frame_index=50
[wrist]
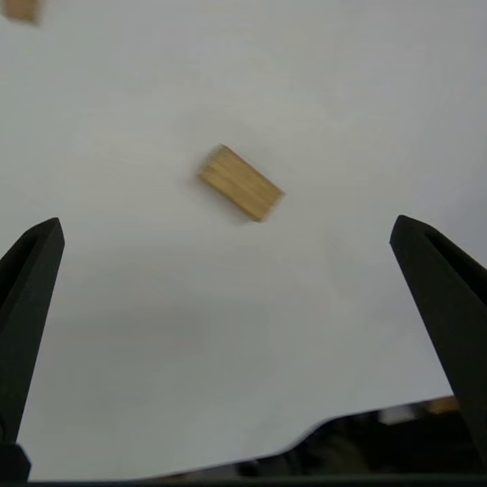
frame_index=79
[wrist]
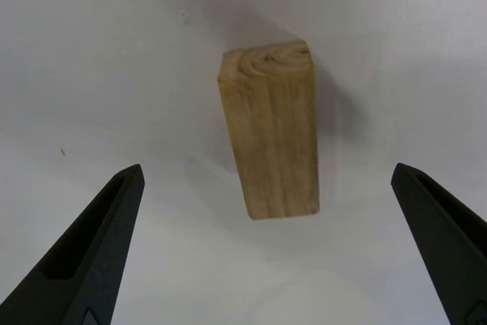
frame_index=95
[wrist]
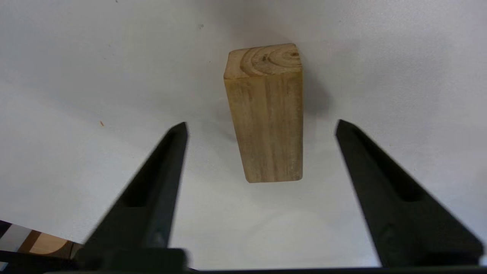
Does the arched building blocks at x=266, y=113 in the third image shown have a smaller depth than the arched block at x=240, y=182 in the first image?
yes

